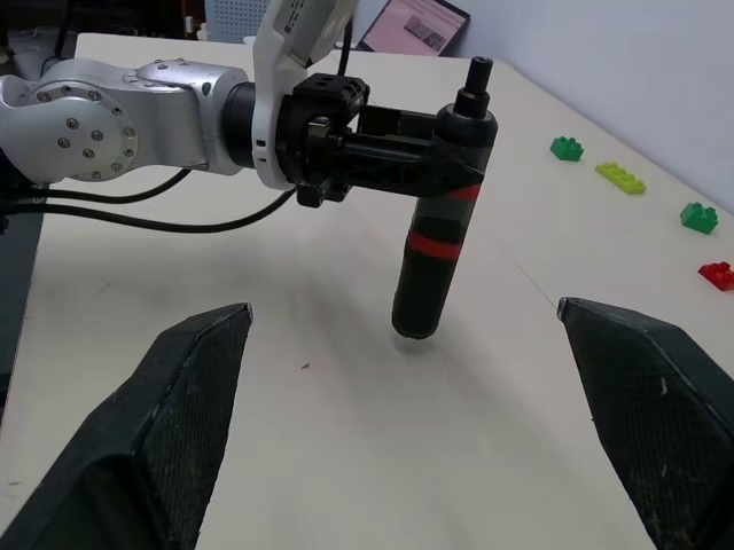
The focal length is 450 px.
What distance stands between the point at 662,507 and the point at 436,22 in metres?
1.114

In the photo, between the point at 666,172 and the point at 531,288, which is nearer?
the point at 531,288

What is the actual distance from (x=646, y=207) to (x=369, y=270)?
0.405 meters

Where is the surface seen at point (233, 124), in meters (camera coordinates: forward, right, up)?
(0.233, -0.068, 0.079)

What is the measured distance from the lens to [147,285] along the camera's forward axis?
31.8 cm

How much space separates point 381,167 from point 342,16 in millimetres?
72

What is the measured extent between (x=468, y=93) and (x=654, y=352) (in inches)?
6.57

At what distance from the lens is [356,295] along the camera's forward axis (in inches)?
13.55

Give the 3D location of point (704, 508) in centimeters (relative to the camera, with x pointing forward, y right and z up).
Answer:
(6.0, 4.7, -3.2)

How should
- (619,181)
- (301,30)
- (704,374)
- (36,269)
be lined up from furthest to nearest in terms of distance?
(619,181) > (36,269) > (301,30) > (704,374)

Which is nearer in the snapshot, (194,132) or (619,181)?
(194,132)

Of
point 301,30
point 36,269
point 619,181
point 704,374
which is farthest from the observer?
point 619,181

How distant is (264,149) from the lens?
0.220 metres

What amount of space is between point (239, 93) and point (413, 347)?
19.7 cm

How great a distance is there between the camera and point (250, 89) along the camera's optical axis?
0.237 metres

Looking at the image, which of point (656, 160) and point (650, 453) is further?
point (656, 160)

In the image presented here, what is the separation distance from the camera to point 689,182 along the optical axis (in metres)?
0.629

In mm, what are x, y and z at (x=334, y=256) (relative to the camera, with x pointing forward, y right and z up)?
(370, -24, 15)

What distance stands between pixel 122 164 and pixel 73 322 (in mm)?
119

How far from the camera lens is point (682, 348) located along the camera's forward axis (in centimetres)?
7.0

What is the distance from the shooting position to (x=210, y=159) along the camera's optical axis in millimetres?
247

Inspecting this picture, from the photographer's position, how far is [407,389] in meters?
0.292

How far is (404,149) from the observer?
0.222 m
